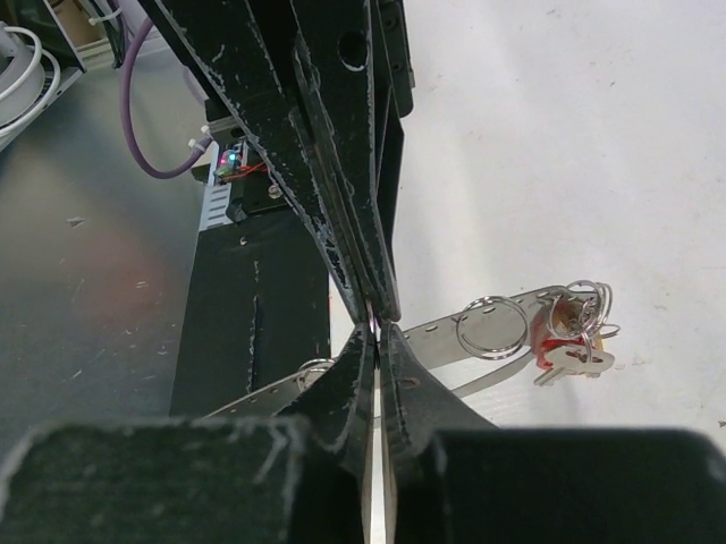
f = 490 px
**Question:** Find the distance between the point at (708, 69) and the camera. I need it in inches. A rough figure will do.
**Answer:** Approx. 16 inches

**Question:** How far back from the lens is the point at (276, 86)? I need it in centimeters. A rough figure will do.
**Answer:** Approx. 13 centimeters

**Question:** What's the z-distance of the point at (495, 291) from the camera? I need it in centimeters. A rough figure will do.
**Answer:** Approx. 35 centimeters

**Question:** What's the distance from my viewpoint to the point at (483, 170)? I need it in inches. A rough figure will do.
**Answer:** Approx. 16 inches

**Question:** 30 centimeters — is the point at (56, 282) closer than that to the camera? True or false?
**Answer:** False

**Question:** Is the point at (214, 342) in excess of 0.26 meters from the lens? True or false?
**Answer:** True

